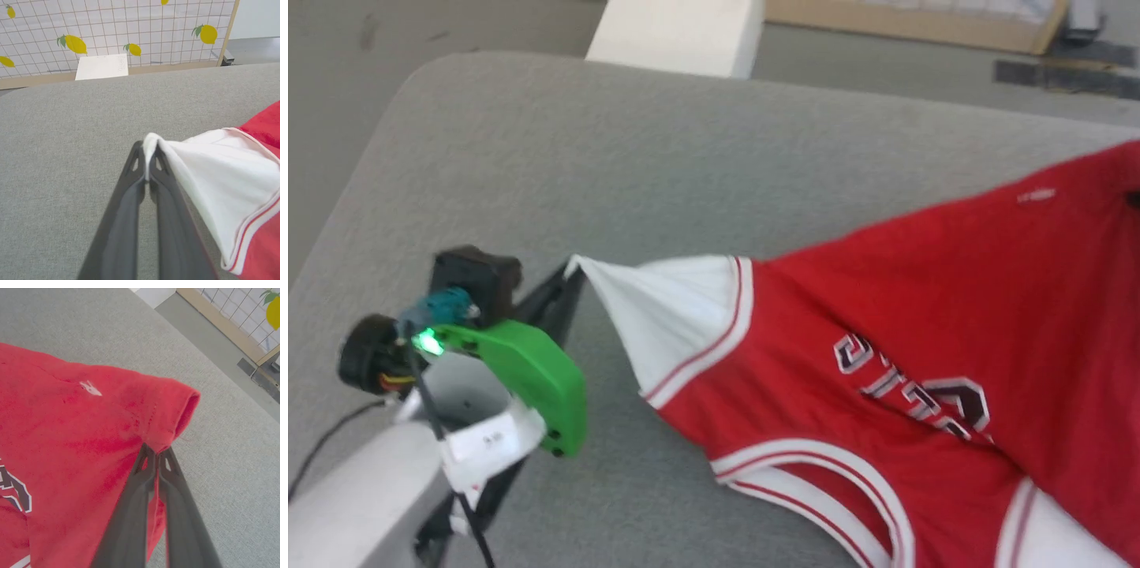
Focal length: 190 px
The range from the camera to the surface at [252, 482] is 286 mm.
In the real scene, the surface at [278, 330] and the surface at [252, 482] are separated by 617 mm, point to point.
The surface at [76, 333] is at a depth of 296 mm.
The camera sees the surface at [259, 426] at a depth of 318 mm.
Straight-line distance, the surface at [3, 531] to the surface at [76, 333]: 279 mm.
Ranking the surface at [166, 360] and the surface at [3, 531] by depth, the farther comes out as the surface at [166, 360].
